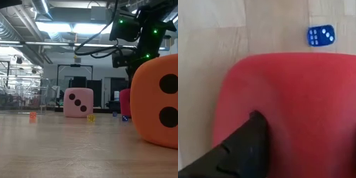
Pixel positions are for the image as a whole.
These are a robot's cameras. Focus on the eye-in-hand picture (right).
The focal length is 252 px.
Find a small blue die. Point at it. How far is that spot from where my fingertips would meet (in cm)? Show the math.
Where the fingertips would meet: at (314, 122), depth ~ 10.9 cm
Small blue die: at (320, 35), depth ~ 16.3 cm
Forward = object depth - fingertip depth = 16.3 - 10.9 = 5.4 cm
Right of the fingertips ~ 1.0 cm
Down from the fingertips ~ -4.7 cm
Distance = sqrt(forward**2 + right**2 + down**2) = sqrt(5.4**2 + 1.0**2 + (-4.7)**2) = 7.2 cm
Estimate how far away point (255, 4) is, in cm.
14.1
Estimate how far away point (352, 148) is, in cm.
9.1
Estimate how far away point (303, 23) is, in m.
0.159
